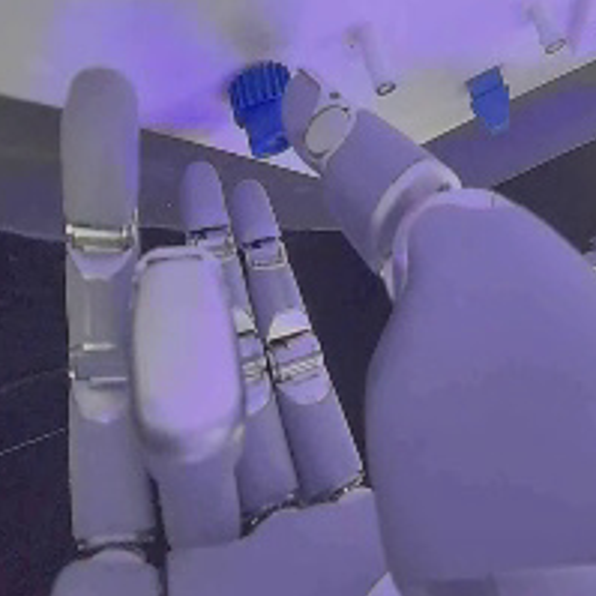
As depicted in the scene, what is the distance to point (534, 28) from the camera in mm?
145

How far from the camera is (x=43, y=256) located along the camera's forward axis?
2.139 ft

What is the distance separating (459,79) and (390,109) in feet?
0.124

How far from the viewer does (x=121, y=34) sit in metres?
0.094

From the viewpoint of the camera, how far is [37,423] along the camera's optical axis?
606 millimetres

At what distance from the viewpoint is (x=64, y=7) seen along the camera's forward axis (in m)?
0.078

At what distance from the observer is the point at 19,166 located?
13.1 cm

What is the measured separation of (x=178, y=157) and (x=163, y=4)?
0.088 metres

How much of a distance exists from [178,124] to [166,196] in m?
0.070

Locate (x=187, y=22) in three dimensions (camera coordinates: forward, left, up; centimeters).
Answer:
(9.9, 3.2, 5.8)

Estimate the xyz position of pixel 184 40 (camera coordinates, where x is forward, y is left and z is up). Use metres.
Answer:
(0.105, 0.034, 0.057)

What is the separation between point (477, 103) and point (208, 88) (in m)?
0.132

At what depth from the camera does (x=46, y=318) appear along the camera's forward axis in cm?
64.5

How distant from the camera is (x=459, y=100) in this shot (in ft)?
0.680

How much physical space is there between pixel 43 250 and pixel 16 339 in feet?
0.432

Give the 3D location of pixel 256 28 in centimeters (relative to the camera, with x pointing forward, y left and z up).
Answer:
(11.0, 1.4, 6.3)

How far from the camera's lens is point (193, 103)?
137 millimetres
